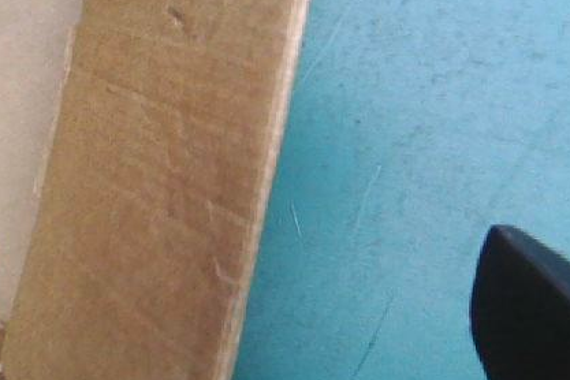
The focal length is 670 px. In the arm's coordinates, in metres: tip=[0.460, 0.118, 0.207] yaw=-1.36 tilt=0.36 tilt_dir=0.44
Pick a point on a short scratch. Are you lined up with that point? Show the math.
Short scratch: pixel (375, 335)
Spot straight below the gripper: (237, 252)
Gap right in the picture ≈ 0.045 m
Gap up in the picture ≈ -0.060 m
Picture right, in the arm's axes = (cos(yaw), sin(yaw)) = (cos(-1.36), sin(-1.36)) = (0.209, -0.978)
Picture up, in the arm's axes = (-sin(yaw), cos(yaw)) = (0.978, 0.209)
Move = gap right * picture right + gap up * picture up = 0.045 * (0.209, -0.978) + (-0.060) * (0.978, 0.209) = (-0.049, -0.057) m
New position = tip + move = (0.460, 0.118) + (-0.049, -0.057) = (0.411, 0.061) m
Length of the move = sqrt((-0.049)^2 + (-0.057)^2) = 0.075 m
Lined up (within 0.02 m)? 0.075 >= 0.02, so no
